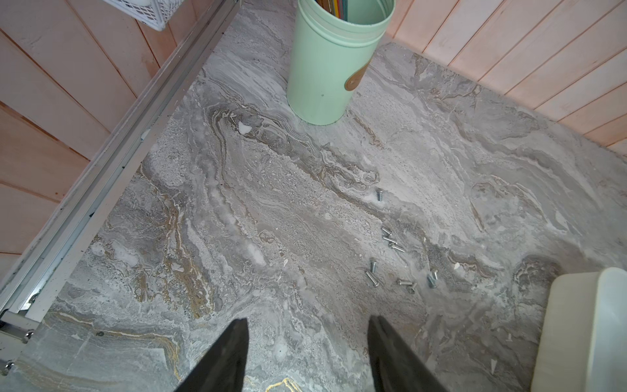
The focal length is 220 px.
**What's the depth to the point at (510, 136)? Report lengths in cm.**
43.1 cm.

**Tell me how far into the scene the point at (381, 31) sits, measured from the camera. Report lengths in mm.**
238 mm.

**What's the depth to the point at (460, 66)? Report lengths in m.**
0.464 m.

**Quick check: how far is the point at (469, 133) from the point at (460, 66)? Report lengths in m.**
0.156 m.

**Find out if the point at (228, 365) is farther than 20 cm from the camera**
No.

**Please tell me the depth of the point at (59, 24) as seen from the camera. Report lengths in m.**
0.238 m.

